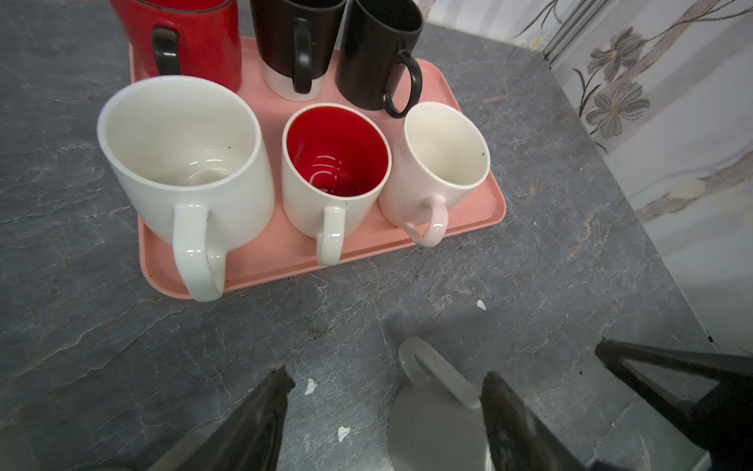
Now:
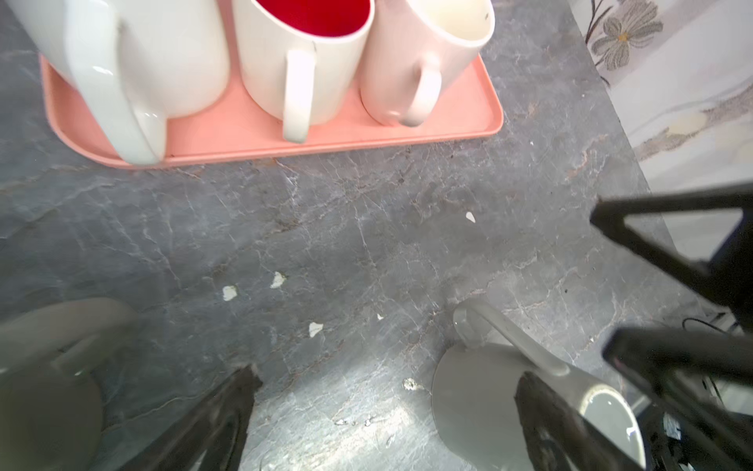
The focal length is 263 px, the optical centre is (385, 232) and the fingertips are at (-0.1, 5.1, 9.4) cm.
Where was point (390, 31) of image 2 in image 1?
[403, 172]
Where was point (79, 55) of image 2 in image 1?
[181, 245]
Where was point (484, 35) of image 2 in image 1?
[481, 175]
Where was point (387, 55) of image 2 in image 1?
[402, 188]
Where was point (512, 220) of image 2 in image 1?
[521, 303]
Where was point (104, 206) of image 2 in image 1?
[174, 331]
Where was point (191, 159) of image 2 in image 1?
[243, 285]
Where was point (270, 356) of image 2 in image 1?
[304, 463]
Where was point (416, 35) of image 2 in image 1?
[425, 181]
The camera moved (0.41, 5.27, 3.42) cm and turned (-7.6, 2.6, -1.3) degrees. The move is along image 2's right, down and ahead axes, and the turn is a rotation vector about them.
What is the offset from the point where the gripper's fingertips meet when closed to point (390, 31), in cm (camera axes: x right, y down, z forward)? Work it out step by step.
In image 1: (403, 172)
Lens distortion: small
Corrected for the turn = (403, 172) rotated by (7.6, -2.6, 1.3) degrees = (393, 134)
Disparity in y = 134 − 31 = 103 px
Pixels from centre = 134 − 232 = -98 px
Depth = (focal length × move down − pixels from centre × move ahead) / disparity = (263 × 5.27 − (-98) × 3.42) / 103 = (1386.01 − (-335.16)) / 103 = 1721.17 / 103 = 16.7 cm
Right of the camera ≈ 0.3 cm
Down from the camera ≈ -12.0 cm
Offset = (right, down, depth) − fingertips = (0.3, -12.0, 16.7) − (-0.1, 5.1, 9.4) = (0.4, -17.1, 7.3) cm
Is that point where the fingertips would close? no
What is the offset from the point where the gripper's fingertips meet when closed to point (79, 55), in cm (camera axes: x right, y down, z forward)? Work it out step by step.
In image 1: (181, 245)
Lens distortion: small, but non-square pixels can throw off triangulation
Estimated depth ≈ 10.6 cm
Right of the camera ≈ -12.4 cm
Down from the camera ≈ -6.7 cm
Offset = (right, down, depth) − fingertips = (-12.4, -6.7, 10.6) − (-0.1, 5.1, 9.4) = (-12.3, -11.8, 1.2) cm
Is that point where the fingertips would close? no
